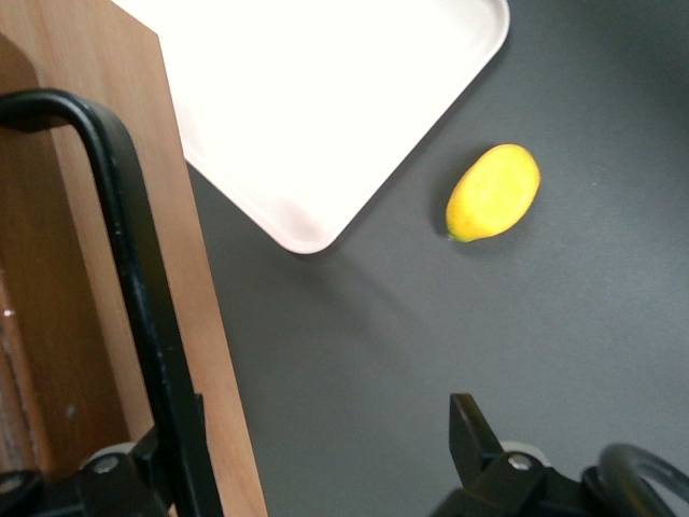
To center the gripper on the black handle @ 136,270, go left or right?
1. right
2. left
2.
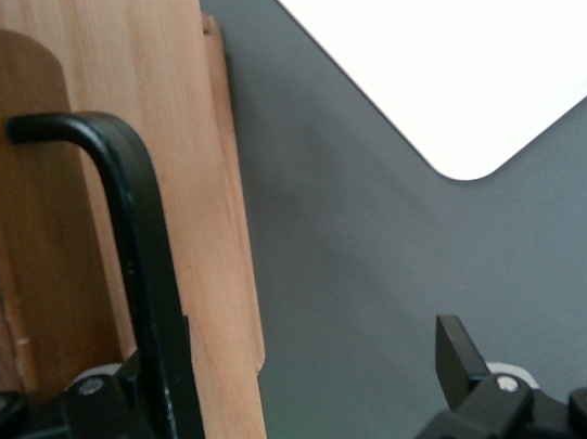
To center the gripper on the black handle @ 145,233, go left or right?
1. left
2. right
1.
